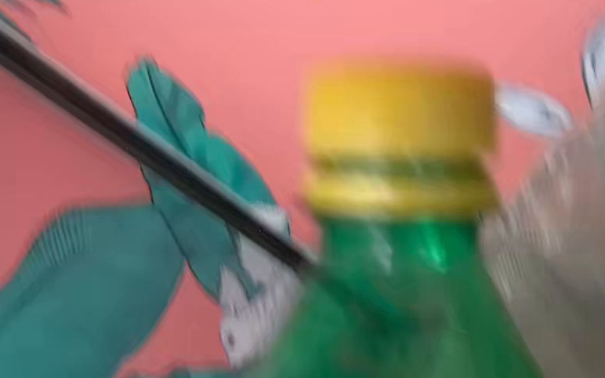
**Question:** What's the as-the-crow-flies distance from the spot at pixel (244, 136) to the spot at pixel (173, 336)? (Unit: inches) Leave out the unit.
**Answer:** 11.3

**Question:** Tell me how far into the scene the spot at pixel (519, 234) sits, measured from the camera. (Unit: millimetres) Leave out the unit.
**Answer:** 333

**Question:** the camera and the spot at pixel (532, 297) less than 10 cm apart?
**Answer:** Nope

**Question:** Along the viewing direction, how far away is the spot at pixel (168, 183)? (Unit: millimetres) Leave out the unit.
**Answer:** 838

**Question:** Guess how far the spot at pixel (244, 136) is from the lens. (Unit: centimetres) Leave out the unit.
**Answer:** 71.6

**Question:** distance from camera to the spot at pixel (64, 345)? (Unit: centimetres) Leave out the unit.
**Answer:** 70.9

